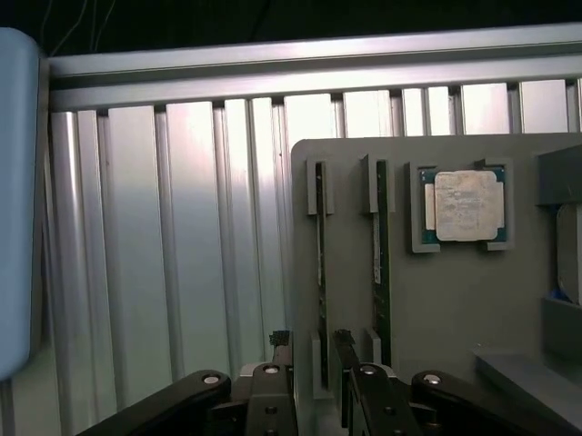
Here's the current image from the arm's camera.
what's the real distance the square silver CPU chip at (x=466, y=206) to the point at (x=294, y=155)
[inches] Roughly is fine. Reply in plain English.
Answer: roughly 4 inches
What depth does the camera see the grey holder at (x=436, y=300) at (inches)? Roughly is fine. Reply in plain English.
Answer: Around 9 inches.
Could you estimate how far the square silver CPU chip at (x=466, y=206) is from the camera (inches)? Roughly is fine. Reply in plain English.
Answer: Around 9 inches.
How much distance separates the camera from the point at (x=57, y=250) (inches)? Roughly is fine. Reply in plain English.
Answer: Maybe 10 inches.
